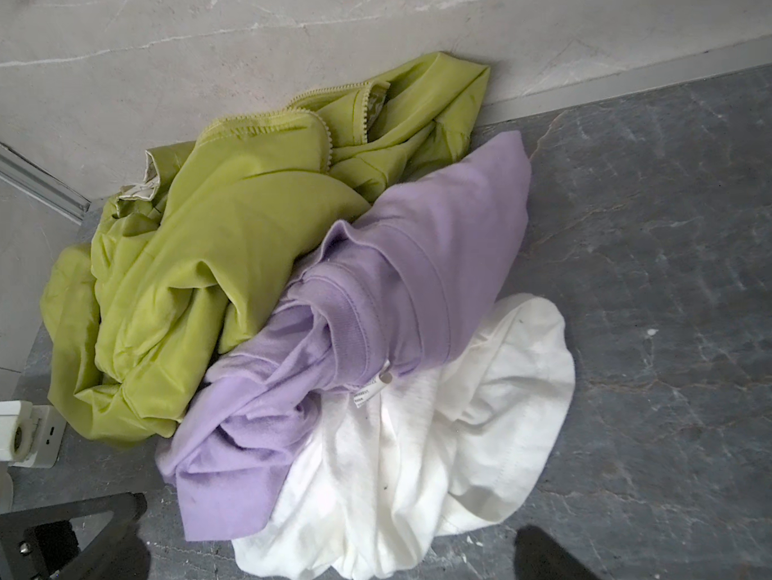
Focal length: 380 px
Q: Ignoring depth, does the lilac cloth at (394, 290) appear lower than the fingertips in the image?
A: No
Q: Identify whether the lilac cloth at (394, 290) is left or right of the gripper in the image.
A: Right
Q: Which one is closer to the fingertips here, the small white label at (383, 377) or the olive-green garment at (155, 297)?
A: The small white label
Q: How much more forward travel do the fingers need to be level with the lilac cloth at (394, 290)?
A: Approximately 11.7 cm
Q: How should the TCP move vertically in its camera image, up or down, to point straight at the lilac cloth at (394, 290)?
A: Up
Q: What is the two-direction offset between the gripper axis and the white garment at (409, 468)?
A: Right by 4.6 cm / down by 7.2 cm
